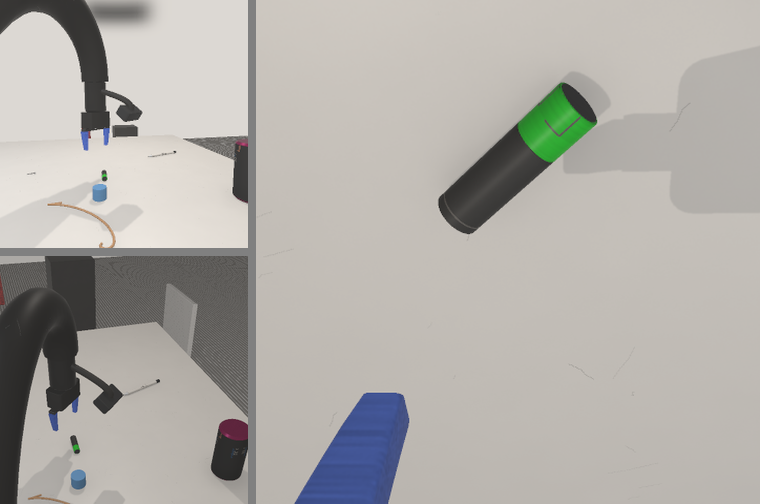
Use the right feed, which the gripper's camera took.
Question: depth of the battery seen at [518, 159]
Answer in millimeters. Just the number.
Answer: 177

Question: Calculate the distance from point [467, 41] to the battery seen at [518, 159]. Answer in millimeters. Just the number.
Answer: 33

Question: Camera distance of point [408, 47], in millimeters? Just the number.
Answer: 176

